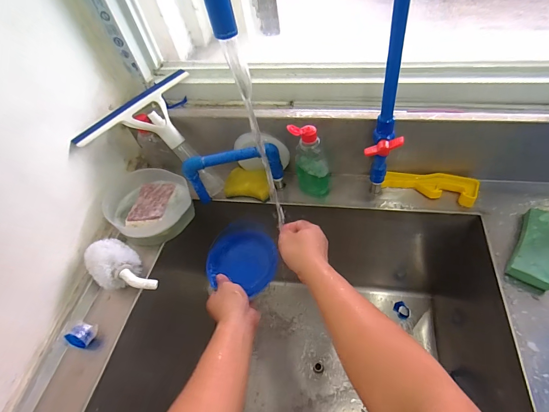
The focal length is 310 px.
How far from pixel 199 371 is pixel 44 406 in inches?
10.65

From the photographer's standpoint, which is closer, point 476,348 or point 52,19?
point 52,19

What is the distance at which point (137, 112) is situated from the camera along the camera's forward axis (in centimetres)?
62.4

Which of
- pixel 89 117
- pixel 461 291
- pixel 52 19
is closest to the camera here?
pixel 52 19

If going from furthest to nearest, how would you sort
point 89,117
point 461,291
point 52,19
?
point 461,291 > point 89,117 > point 52,19

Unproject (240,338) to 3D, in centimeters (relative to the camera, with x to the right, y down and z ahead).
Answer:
(-4.3, 17.6, 42.0)

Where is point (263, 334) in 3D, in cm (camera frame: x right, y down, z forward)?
(-2.4, 34.7, 84.0)

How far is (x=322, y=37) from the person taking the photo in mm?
1019

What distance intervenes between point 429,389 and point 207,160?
1.589 feet

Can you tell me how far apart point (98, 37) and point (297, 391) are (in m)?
0.882

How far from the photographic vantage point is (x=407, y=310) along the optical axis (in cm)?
83.2

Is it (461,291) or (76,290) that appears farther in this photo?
(461,291)

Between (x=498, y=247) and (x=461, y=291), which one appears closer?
(x=498, y=247)

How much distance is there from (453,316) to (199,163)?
0.718m

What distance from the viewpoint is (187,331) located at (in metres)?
0.713

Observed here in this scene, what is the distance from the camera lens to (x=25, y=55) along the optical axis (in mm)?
517

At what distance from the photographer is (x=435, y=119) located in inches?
20.14

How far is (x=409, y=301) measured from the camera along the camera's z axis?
2.767ft

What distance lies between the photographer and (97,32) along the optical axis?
0.625 metres

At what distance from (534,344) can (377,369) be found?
11.95 inches

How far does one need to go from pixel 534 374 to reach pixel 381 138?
40.6cm

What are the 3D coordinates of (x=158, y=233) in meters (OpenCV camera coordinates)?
(-0.210, 0.051, 0.599)

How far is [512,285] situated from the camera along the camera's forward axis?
0.459 meters
